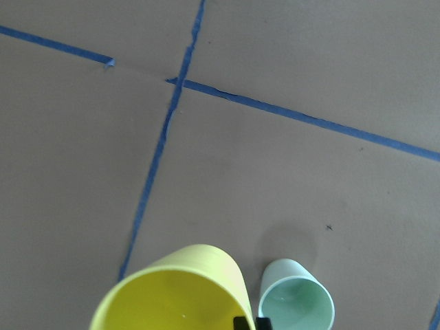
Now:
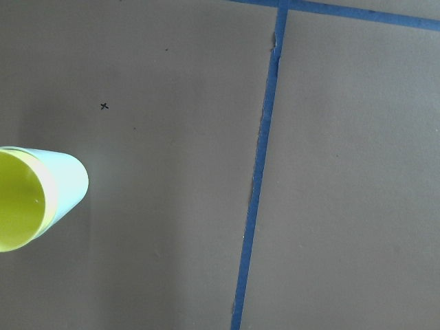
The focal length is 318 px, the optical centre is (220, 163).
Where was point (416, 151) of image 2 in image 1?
out of view
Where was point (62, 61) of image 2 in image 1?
[305, 189]
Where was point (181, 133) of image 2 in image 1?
[388, 260]
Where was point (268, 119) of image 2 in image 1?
out of view
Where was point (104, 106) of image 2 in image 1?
[328, 227]
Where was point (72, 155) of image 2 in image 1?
[297, 262]
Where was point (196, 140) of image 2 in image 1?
[399, 267]
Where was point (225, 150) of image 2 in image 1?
[421, 280]
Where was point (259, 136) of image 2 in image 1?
out of view
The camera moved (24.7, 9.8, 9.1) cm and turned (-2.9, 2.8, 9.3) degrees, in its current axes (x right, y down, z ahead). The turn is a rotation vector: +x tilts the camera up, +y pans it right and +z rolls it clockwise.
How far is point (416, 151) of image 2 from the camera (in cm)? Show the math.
Match in image 1: out of view, so can't triangulate
Depth by eye ~ 33.0 cm
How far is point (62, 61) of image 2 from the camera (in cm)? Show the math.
Match in image 1: (305, 189)
Lens distortion: small
Corrected for the turn = (305, 189) rotated by (2.9, -2.8, -9.3) degrees = (290, 160)
Parallax in x = 290 - 62 = 228 px
Pixels from centre = 290 - 220 = 70 px
Depth = (focal length * move right - pixels from centre * move ahead) / parallax = (318 * 24.7 - 70 * 9.1) / 228 = (7854.6 - 637) / 228 = 7217.6 / 228 = 31.7 cm
